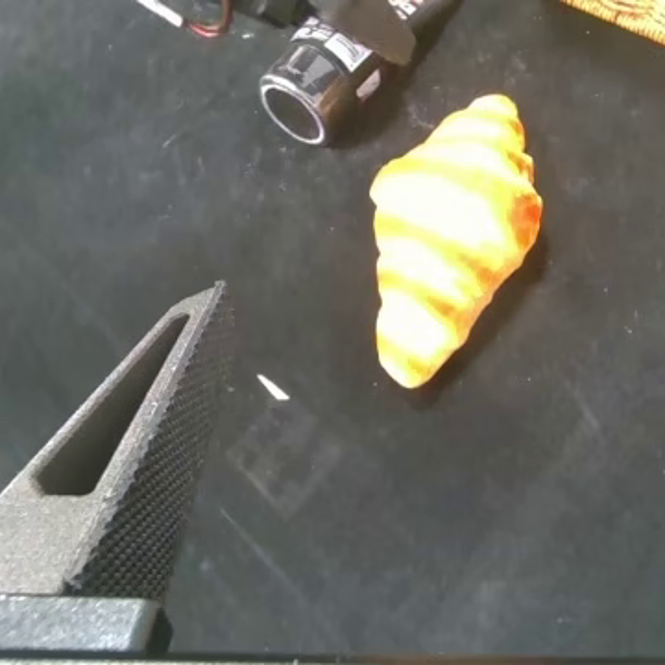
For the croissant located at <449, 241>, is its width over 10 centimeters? no
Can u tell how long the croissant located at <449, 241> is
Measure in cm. 12
